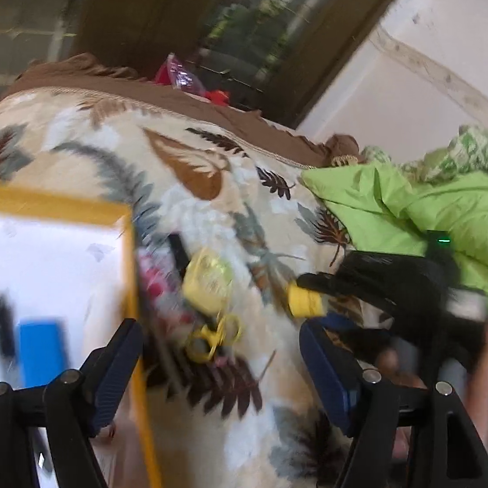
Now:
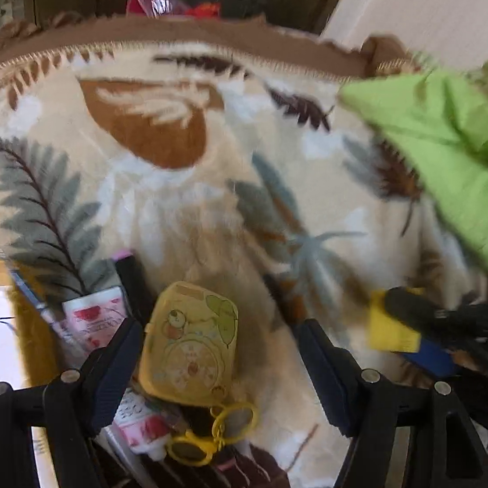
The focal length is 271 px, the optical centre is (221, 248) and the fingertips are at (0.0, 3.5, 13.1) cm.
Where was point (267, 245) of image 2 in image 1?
[248, 247]
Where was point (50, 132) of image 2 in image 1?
[132, 155]
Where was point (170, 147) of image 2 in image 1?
[202, 186]
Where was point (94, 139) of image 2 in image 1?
[161, 169]
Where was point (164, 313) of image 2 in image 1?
[201, 257]
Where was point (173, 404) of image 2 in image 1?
[196, 310]
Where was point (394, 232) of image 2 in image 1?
[324, 262]
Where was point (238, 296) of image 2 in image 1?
[231, 268]
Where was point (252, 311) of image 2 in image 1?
[238, 278]
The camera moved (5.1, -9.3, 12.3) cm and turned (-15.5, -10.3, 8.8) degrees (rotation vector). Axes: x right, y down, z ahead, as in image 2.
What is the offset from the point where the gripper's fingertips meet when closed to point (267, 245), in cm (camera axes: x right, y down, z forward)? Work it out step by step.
Same point in image 1: (248, 247)
Lens distortion: small
With the camera's turn undone = (248, 247) rotated by (15.5, 10.3, -8.8) degrees = (295, 162)
Disparity in y = 162 - 245 = -83 px
Pixels from centre = 162 - 248 = -86 px
Depth = (focal length × move down - pixels from centre × move ahead) / disparity = (271 × (-9.3) - (-86) × 12.3) / (-83) = (-2520.3 - (-1057.8)) / (-83) = -1462.5 / (-83) = 17.6 cm
Right of the camera = (x - centre x) × depth / focal length = (267 - 221) × 17.6 / 271 = 3.0 cm
Down from the camera = (y - centre y) × depth / focal length = (245 - 248) × 17.6 / 271 = -0.2 cm
From the fingertips = (right, down, depth) - fingertips = (3.0, -0.2, 17.6) - (0.0, 3.5, 13.1) = (3.0, -3.7, 4.5) cm
Between the fingers? no
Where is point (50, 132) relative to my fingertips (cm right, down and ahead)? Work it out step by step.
Same point in image 1: (132, 155)
Lens distortion: too large to triangulate
Estimated depth ≈ 16.6 cm
Right of the camera ≈ -13.3 cm
Down from the camera ≈ -9.0 cm
From the fingertips = (right, down, depth) - fingertips = (-13.3, -9.0, 16.6) - (0.0, 3.5, 13.1) = (-13.3, -12.5, 3.5) cm
Between the fingers? no
